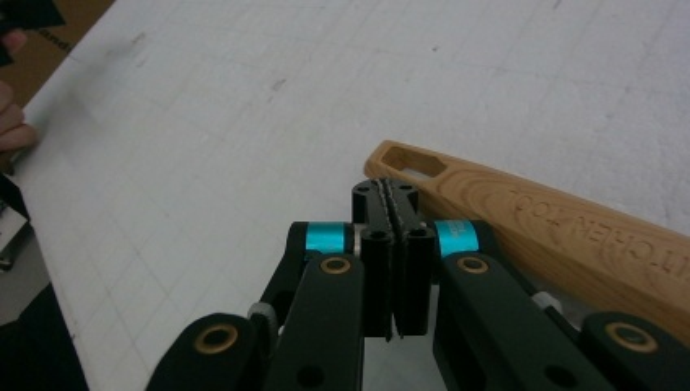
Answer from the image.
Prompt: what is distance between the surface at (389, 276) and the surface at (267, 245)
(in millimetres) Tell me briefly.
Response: It's about 76 mm.

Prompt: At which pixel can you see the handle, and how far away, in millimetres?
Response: (528, 220), 78 mm

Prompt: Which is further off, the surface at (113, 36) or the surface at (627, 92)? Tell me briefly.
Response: Looks like the surface at (113, 36).

